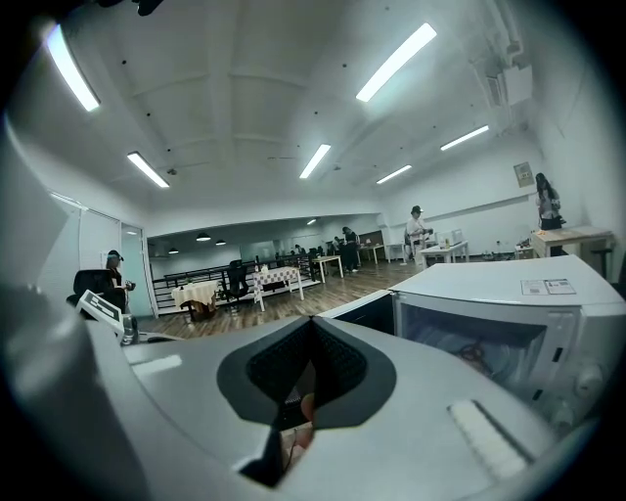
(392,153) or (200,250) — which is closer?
(392,153)

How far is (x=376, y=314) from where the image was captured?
0.29m

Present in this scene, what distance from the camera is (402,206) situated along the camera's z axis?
488.2cm

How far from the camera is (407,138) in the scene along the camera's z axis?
2856 millimetres

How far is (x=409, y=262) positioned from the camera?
4894 mm

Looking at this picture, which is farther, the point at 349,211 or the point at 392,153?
the point at 349,211

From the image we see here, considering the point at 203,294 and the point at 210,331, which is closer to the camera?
the point at 210,331

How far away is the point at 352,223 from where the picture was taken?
5972 millimetres

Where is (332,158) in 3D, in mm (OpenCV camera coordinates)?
(511, -2385, 3716)

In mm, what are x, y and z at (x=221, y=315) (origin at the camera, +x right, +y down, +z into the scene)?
(-1969, 1520, 2695)

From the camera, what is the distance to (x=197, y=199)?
3.31m

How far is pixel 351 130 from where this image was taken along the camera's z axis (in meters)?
2.77

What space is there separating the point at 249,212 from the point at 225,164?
142.6 centimetres

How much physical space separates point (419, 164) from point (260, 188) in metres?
5.05

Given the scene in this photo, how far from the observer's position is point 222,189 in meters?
3.58

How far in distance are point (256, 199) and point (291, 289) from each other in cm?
276.5

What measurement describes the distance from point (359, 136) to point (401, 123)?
99.8 centimetres
